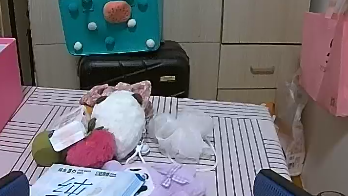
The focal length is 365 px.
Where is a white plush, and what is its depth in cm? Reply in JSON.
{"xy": [121, 117], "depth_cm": 44.3}
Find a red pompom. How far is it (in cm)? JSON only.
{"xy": [91, 150], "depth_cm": 39.9}
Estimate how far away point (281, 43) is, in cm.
132.5
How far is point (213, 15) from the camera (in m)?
1.281
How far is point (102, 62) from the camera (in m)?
1.128
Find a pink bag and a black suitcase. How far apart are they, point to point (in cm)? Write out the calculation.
Pink bag: at (332, 67), depth ≈ 93.5 cm
Black suitcase: at (134, 67), depth ≈ 112.3 cm
Offset in the image plane ≈ 56.6 cm
Depth offset = 112.3 - 93.5 = 18.8 cm
Total distance = √(offset in the image plane² + depth offset²) = √(56.6² + 18.8²) = 59.6 cm
